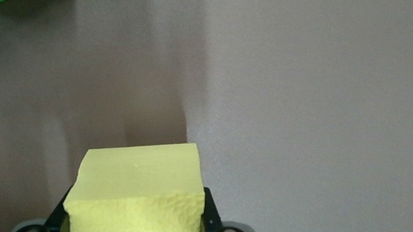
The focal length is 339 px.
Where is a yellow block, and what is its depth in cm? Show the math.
Pixel: (137, 211)
Edge pixels: (69, 218), (201, 218)
Apparent span = 201 - 69 = 132 px
Physical span ≈ 4.9 cm
Depth = focal length × physical span / apparent span = 339 × 4.9 / 132 = 12.6 cm
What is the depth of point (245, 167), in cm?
21.1
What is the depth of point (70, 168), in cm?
20.3
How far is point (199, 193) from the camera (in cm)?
12.7
